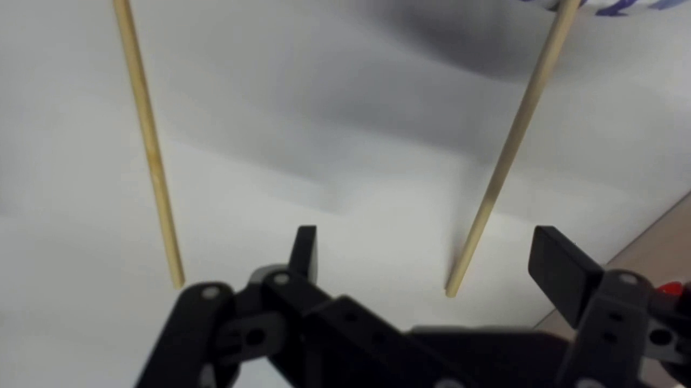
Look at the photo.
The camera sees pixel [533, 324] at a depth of 206 mm.
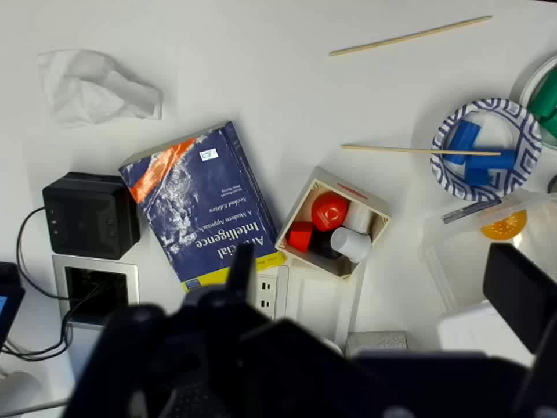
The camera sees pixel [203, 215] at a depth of 687 mm.
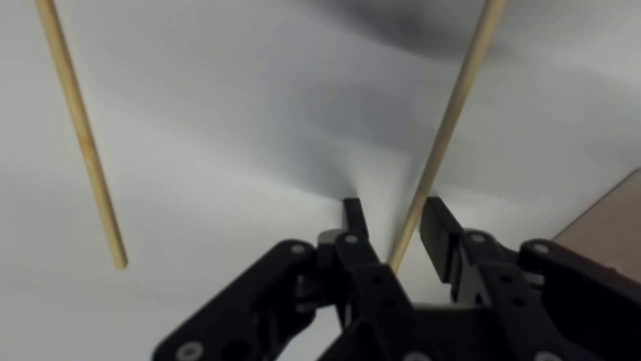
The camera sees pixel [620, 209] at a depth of 159 mm.
